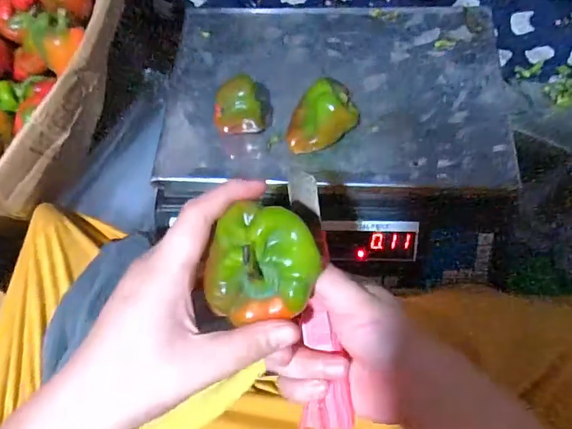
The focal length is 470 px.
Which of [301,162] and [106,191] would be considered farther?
[106,191]

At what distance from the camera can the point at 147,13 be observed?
54.3 cm

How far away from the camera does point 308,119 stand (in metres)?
0.428

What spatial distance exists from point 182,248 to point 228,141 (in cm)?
22.6

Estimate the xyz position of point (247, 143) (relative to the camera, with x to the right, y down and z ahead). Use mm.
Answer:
(-37, -68, 453)

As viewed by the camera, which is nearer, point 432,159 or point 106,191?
point 432,159

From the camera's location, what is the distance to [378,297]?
263mm

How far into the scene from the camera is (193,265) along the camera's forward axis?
241mm

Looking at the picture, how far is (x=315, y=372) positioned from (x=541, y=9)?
0.547m

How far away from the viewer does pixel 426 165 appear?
17.70 inches

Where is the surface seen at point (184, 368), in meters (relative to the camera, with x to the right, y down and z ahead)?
(-0.050, 0.076, 0.233)

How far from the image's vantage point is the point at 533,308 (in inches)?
17.00

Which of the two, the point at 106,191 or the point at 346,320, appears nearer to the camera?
the point at 346,320

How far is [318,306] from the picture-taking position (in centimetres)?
27.3

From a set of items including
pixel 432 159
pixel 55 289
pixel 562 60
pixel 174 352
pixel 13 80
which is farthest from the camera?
pixel 562 60

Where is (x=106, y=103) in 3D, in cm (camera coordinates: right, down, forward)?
(-20.7, -12.8, 54.3)

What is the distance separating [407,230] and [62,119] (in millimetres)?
328

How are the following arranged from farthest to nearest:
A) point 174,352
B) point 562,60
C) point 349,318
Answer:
point 562,60 > point 349,318 > point 174,352

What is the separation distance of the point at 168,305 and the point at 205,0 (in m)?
0.457

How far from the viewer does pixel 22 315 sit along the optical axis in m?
0.401

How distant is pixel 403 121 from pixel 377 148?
0.038 m

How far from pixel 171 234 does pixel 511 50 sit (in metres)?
0.546

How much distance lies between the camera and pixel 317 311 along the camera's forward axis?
273 millimetres
